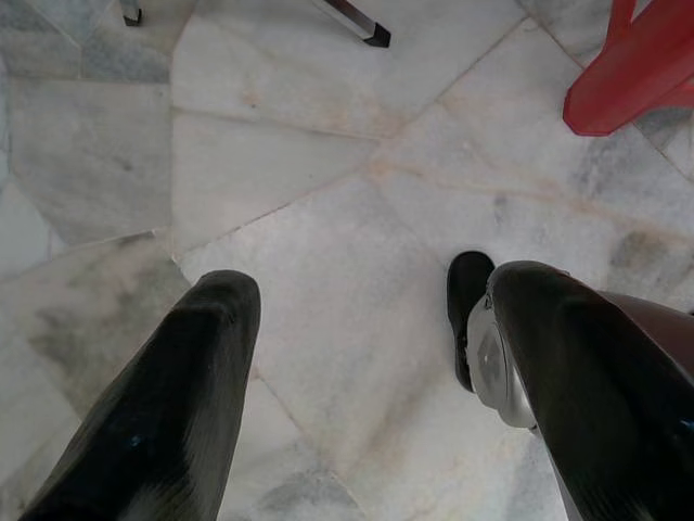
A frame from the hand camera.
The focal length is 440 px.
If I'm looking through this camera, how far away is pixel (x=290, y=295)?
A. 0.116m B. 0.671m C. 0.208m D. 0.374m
B. 0.671m
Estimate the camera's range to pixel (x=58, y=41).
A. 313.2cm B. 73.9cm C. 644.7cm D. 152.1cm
B. 73.9cm
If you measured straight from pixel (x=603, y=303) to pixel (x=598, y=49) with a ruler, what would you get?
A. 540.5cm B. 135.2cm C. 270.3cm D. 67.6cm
D. 67.6cm
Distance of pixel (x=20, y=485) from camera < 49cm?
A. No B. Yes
A. No
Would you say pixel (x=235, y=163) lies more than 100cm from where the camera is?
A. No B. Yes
A. No
